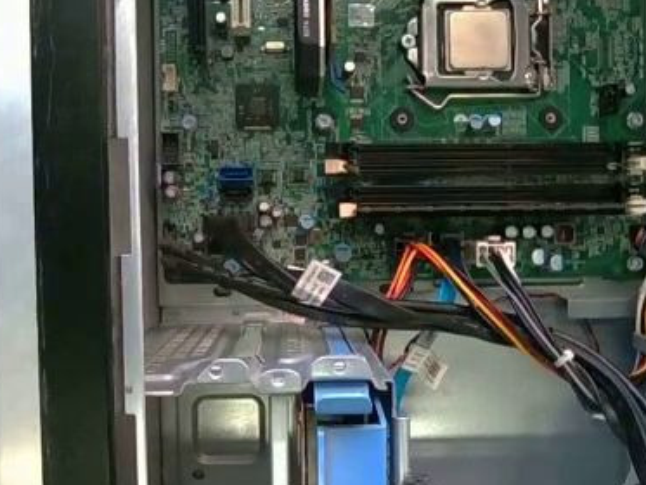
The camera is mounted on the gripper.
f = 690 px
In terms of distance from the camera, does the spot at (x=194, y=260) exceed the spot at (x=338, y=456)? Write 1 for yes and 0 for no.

1

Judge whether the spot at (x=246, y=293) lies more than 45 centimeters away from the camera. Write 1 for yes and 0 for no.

0

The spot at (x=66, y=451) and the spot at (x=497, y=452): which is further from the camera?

the spot at (x=497, y=452)

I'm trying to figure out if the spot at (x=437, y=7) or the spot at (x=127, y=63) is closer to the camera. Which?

the spot at (x=127, y=63)

